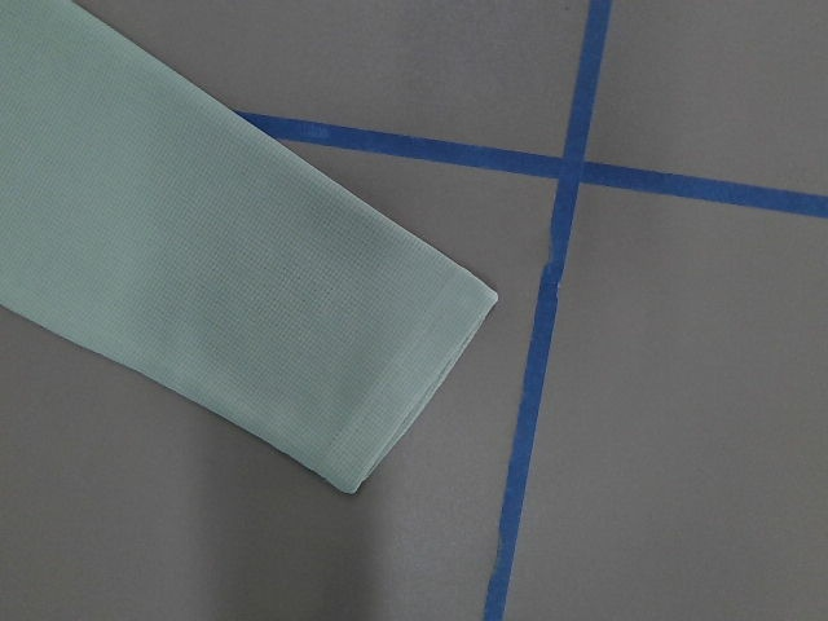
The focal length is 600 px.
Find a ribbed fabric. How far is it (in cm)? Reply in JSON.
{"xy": [171, 239], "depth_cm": 28.9}
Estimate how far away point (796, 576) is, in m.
0.299
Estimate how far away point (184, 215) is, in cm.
28.8
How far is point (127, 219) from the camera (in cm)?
28.9
